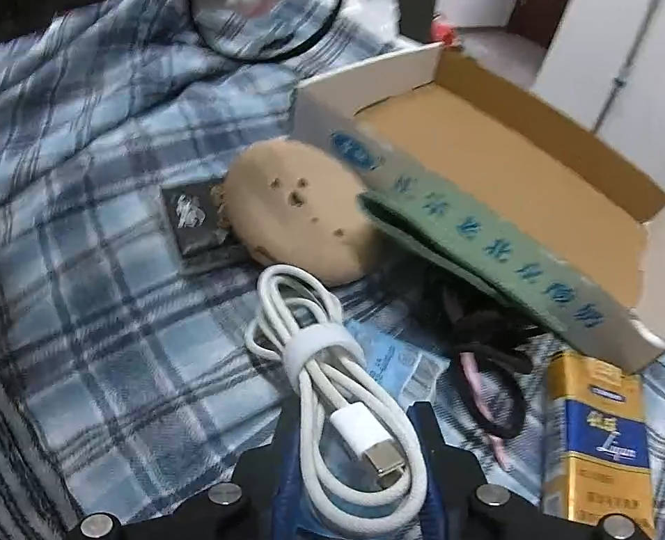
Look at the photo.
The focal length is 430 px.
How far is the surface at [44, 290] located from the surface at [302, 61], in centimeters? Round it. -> 25 cm.
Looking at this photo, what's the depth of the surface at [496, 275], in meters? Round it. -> 0.20 m.
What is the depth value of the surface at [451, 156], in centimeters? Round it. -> 28 cm.
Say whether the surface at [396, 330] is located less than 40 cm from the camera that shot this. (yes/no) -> Yes.
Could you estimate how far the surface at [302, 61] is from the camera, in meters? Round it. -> 0.31 m.
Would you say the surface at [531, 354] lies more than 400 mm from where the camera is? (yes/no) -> No.
